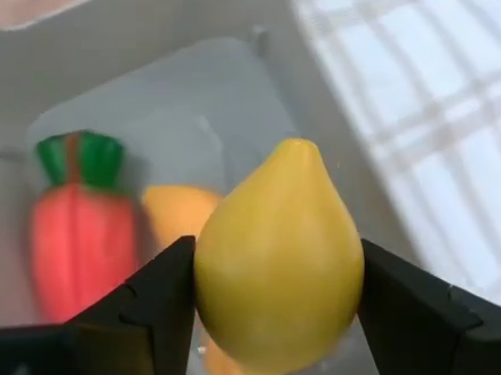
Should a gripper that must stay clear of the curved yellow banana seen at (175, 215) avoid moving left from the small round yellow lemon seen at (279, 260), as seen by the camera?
yes
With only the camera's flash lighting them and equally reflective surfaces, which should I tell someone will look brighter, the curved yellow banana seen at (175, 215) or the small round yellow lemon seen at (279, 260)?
the small round yellow lemon
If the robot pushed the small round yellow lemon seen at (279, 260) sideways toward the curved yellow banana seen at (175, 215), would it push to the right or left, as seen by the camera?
left
